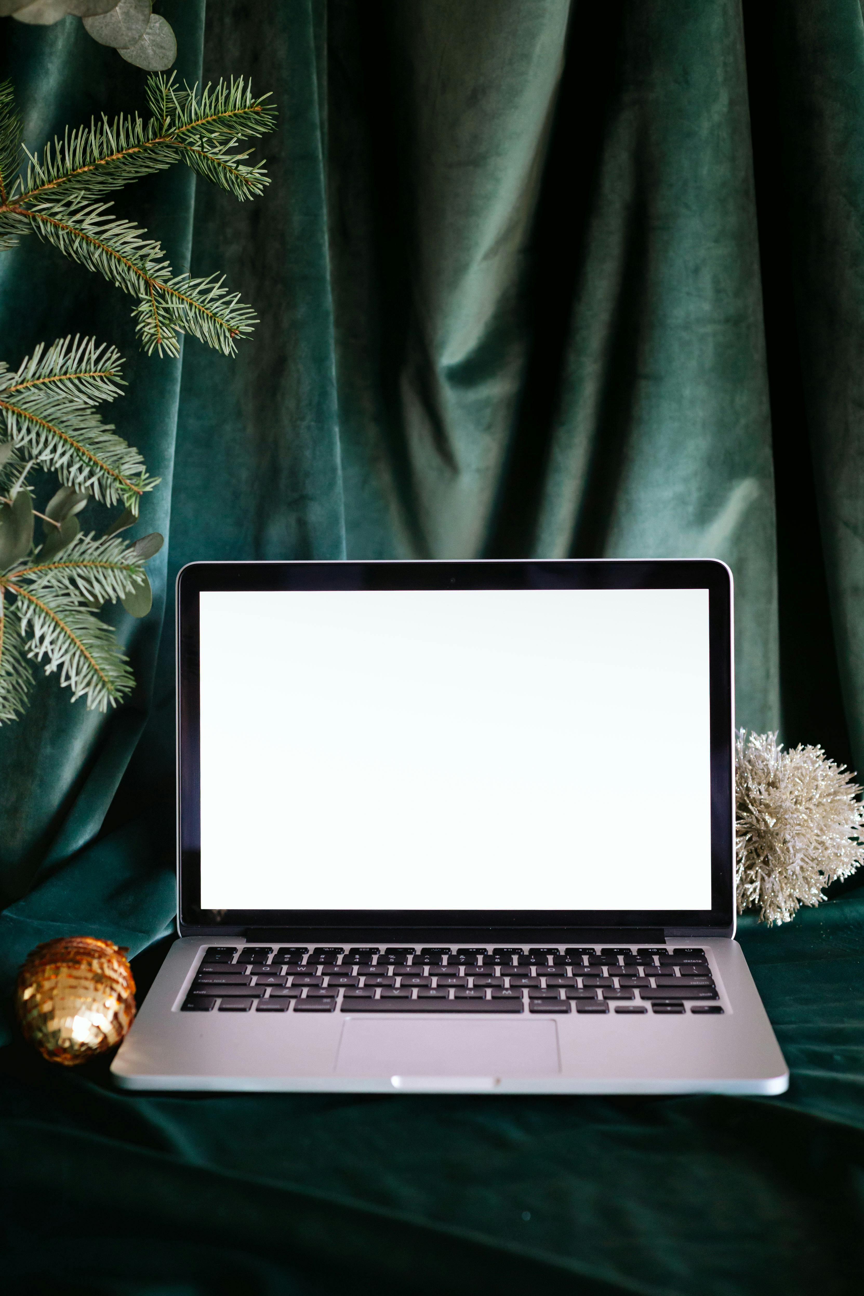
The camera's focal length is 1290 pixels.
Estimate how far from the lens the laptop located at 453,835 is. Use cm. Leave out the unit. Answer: 72.7
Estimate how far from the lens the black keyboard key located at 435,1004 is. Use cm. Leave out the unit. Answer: 65.1
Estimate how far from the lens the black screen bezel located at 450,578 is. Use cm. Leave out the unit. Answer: 73.5
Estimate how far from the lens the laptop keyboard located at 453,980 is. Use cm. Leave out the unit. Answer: 67.4
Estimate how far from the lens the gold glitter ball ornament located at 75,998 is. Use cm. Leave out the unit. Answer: 61.0
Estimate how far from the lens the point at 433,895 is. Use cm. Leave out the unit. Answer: 72.3
